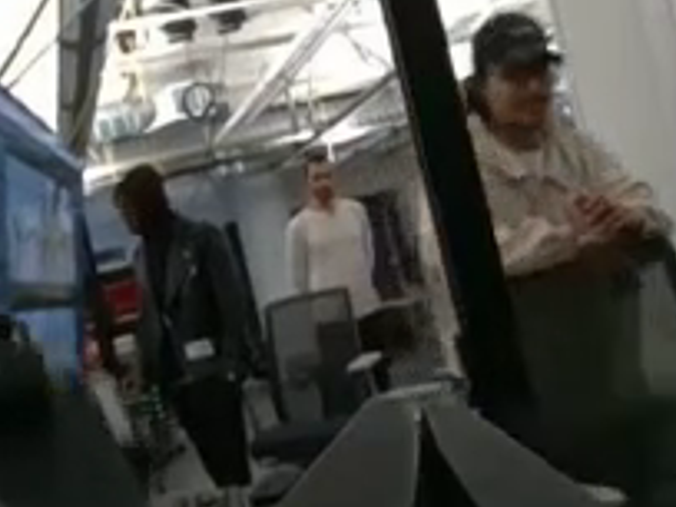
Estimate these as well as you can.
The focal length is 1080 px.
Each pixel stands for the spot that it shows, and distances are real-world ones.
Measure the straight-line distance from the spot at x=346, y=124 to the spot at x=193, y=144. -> Approximately 0.77 metres
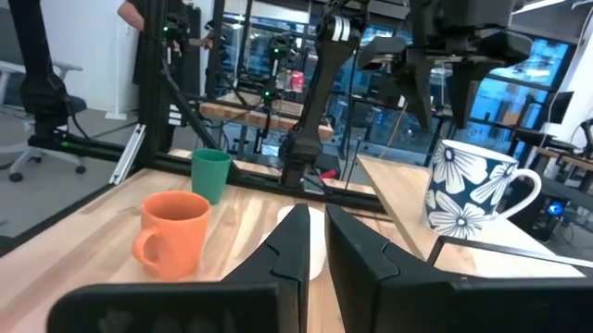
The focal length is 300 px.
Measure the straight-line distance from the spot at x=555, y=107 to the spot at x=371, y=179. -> Approximately 4.21 metres
